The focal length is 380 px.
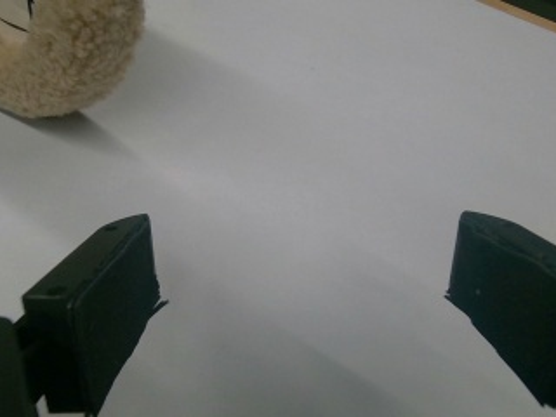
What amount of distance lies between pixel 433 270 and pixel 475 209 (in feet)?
0.164

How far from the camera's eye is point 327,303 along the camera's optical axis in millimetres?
140

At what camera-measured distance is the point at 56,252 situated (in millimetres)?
129

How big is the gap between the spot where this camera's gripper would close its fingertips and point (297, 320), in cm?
3.9

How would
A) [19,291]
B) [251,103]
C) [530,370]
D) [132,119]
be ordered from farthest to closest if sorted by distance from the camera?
[251,103]
[132,119]
[19,291]
[530,370]

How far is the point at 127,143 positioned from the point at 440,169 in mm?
156

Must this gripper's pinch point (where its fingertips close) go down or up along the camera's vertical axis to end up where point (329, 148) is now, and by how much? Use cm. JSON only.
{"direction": "up", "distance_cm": 3.7}

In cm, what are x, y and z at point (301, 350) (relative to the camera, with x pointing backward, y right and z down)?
(-12.8, 0.8, 4.8)

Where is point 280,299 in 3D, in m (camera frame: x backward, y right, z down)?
(-0.137, 0.001, 0.033)

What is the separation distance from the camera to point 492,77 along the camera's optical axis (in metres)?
0.274

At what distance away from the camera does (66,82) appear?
130 mm

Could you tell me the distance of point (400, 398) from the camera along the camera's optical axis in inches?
4.92

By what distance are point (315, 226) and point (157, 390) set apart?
3.33 inches

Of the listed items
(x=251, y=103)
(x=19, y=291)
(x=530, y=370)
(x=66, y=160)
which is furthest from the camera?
(x=251, y=103)

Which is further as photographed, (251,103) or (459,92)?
(459,92)

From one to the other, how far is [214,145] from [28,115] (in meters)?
0.077

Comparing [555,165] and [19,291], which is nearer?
[19,291]

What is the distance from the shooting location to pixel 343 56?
9.76 inches

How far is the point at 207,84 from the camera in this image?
0.659 feet

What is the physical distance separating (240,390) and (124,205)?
8.1 cm

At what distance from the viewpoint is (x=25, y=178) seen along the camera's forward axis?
14.4cm

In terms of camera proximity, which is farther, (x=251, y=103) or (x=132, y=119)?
(x=251, y=103)

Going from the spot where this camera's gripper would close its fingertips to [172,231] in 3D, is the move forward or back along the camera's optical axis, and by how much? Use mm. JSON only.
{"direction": "forward", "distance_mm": 31}

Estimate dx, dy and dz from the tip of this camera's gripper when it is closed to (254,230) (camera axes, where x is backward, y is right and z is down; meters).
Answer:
(-0.040, -0.016, 0.002)

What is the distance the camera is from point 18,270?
12.3 centimetres

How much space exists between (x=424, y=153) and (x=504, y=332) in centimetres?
14.1

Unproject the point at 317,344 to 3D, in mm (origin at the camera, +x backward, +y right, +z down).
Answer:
(-130, 13, 47)
